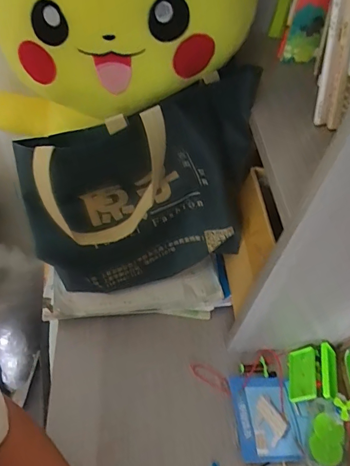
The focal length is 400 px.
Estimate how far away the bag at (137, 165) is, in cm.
53.7
